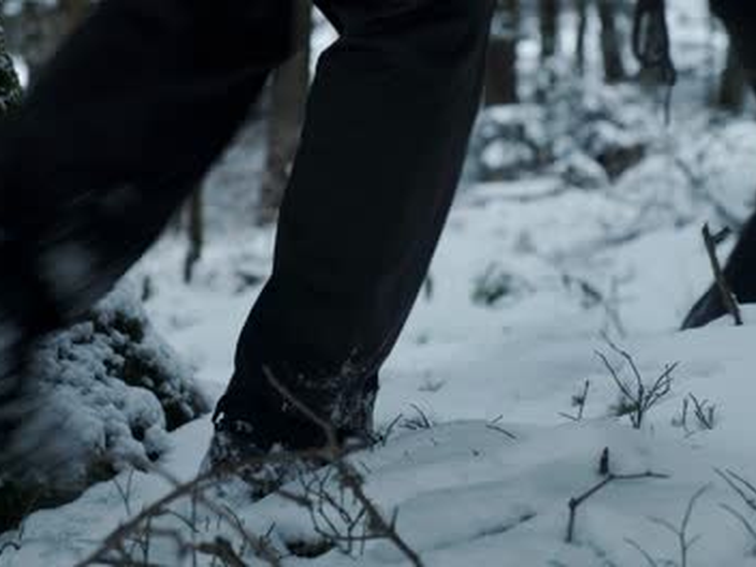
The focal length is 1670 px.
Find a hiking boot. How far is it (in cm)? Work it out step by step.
Pixel: (282, 439)
Edges: (202, 462), (372, 409)
Size in the image = √((372 − 202)² + (462 − 409)²) = 178 px
Real size ≈ 23.0 cm
Distance = focal length × real size ÷ size in the image = 1670 × 23.0 ÷ 178 = 215.8 cm
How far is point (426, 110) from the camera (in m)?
2.081
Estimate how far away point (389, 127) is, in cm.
206.8
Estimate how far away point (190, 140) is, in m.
2.047
